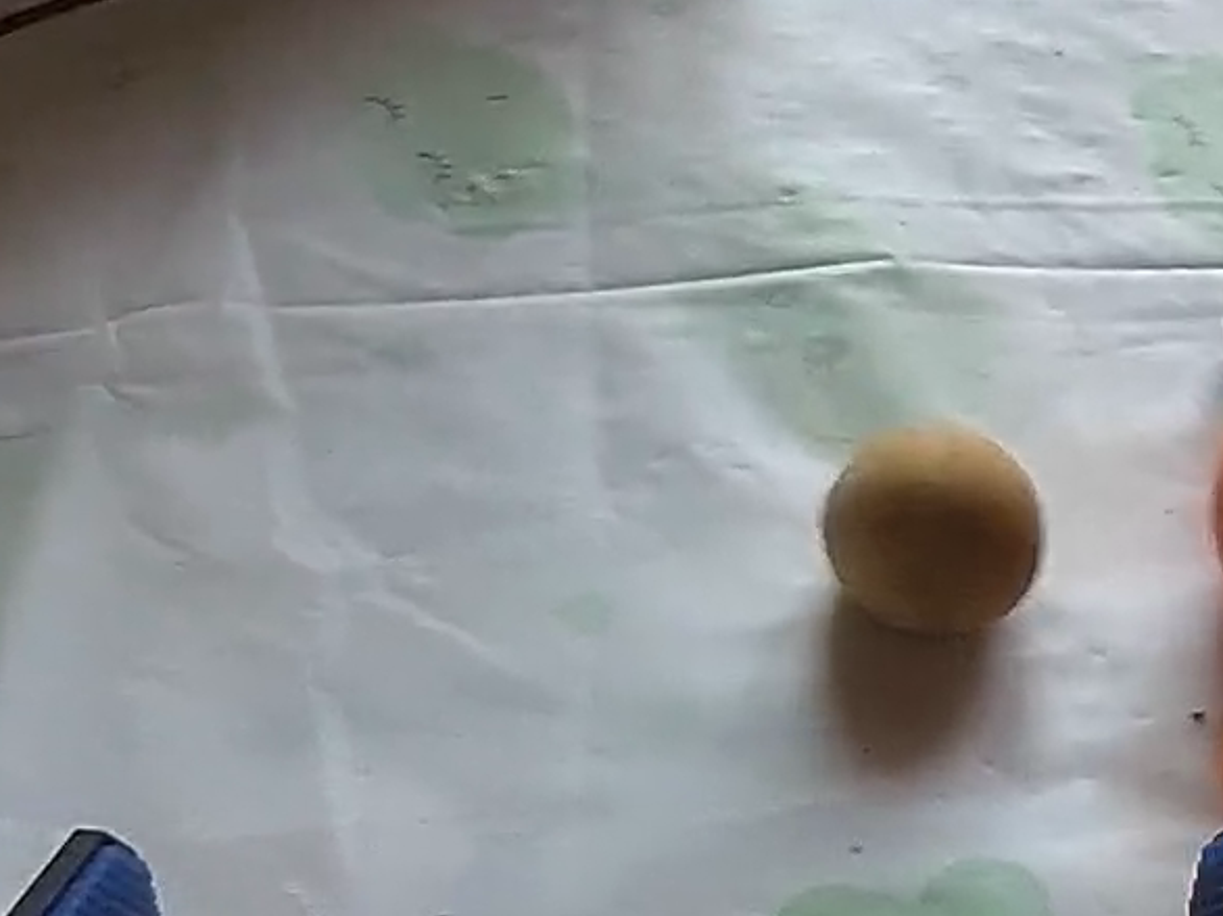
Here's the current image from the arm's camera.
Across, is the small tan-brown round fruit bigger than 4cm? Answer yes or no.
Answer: no
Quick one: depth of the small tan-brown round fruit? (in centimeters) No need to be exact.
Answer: I'd estimate 15cm.
